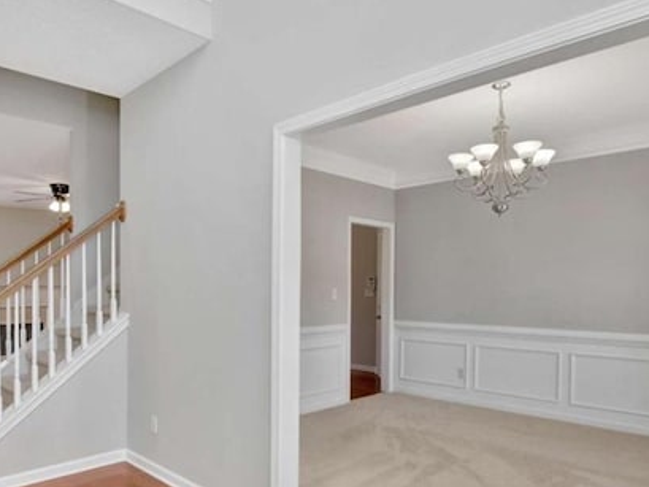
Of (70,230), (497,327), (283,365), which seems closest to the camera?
(283,365)

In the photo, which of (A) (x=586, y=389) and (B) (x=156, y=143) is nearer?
(B) (x=156, y=143)

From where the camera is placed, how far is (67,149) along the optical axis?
4.80 metres

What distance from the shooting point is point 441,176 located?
19.1 feet

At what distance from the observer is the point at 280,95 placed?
2.64 m

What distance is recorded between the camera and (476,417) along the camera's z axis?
4871 mm

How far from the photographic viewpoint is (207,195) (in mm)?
3032

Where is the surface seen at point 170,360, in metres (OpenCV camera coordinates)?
(-1.04, 0.79, 3.22)

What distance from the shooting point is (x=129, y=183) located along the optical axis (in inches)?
148

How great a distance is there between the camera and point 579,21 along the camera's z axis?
1.61m

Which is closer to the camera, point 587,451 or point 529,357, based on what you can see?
point 587,451

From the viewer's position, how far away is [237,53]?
289cm

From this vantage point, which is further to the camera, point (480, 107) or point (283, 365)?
point (480, 107)

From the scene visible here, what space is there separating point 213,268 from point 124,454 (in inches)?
69.4

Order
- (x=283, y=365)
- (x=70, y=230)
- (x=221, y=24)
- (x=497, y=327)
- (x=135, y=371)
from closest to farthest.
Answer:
(x=283, y=365) < (x=221, y=24) < (x=135, y=371) < (x=70, y=230) < (x=497, y=327)

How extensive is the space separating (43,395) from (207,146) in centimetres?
199

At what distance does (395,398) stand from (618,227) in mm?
2851

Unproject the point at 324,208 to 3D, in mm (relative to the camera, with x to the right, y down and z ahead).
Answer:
(-11, -371, 5377)

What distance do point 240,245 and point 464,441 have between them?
2.67 metres

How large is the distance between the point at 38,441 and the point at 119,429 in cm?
57

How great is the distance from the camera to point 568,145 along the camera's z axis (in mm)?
4952

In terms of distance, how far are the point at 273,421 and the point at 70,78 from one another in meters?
2.69

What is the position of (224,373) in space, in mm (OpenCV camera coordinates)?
(-590, 766, 2833)
